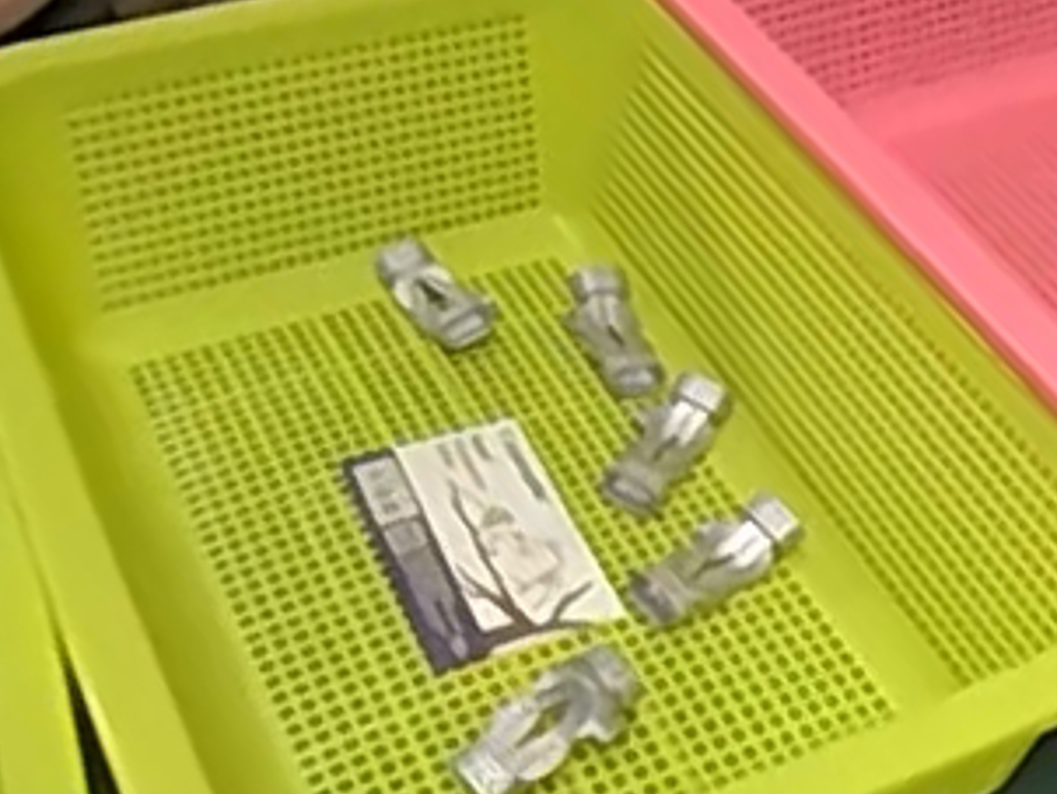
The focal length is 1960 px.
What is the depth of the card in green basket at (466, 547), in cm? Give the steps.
Endpoints: (426, 437), (524, 647)
True size ≈ 5.3 cm
Apparent size = √((524 − 426)² + (647 − 437)²) = 232 px
Depth = focal length × true size ÷ apparent size = 1960 × 5.3 ÷ 232 = 44.8 cm
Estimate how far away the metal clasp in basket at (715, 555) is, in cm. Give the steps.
Endpoints: (634, 610), (797, 517)
True size ≈ 4.2 cm
Apparent size = √((797 − 634)² + (610 − 517)²) = 188 px
Depth = focal length × true size ÷ apparent size = 1960 × 4.2 ÷ 188 = 43.8 cm
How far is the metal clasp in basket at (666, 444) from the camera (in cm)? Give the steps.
Endpoints: (711, 377), (622, 511)
True size ≈ 3.9 cm
Apparent size = √((711 − 622)² + (511 − 377)²) = 161 px
Depth = focal length × true size ÷ apparent size = 1960 × 3.9 ÷ 161 = 47.5 cm
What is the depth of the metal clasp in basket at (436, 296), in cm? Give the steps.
Endpoints: (378, 254), (487, 342)
True size ≈ 3.6 cm
Apparent size = √((487 − 378)² + (342 − 254)²) = 140 px
Depth = focal length × true size ÷ apparent size = 1960 × 3.6 ÷ 140 = 50.4 cm
